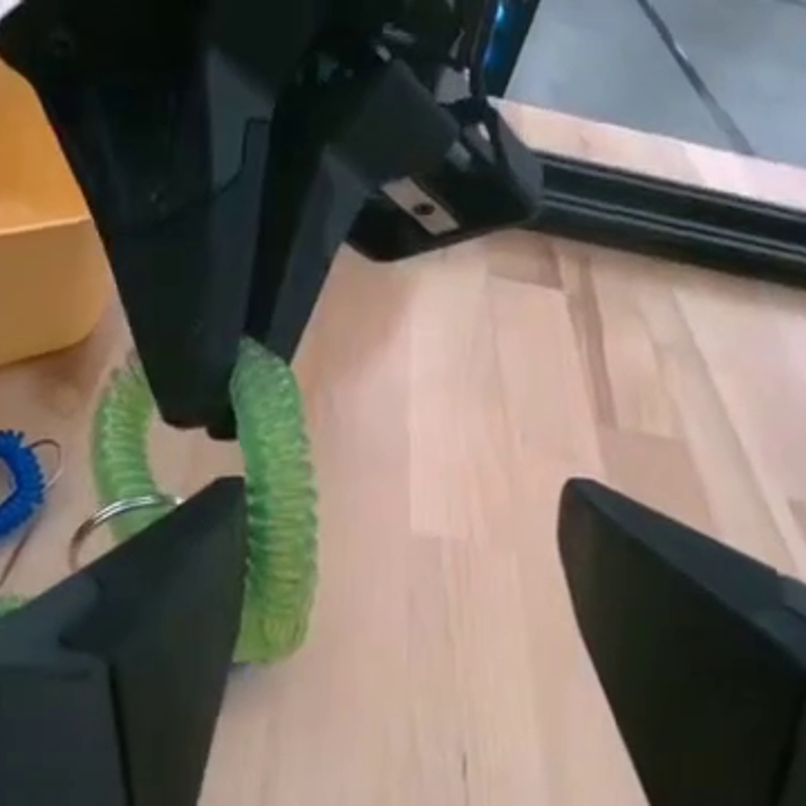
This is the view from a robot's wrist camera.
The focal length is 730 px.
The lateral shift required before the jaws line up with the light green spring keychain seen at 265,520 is 20 millimetres left.
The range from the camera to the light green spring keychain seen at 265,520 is 110 millimetres.
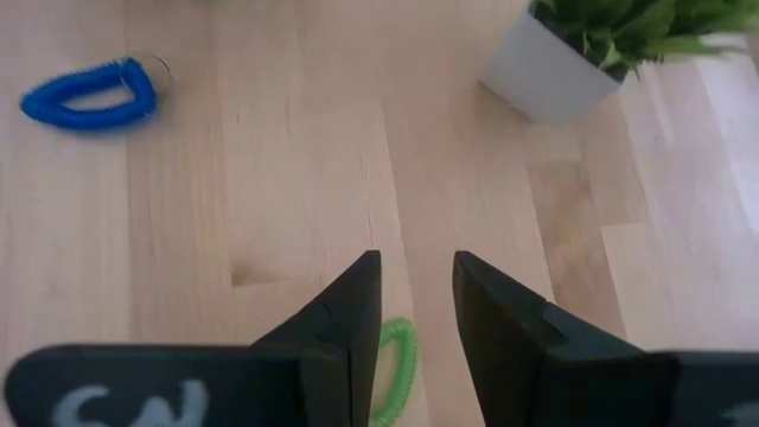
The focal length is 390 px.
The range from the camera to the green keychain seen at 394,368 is 206 millimetres.
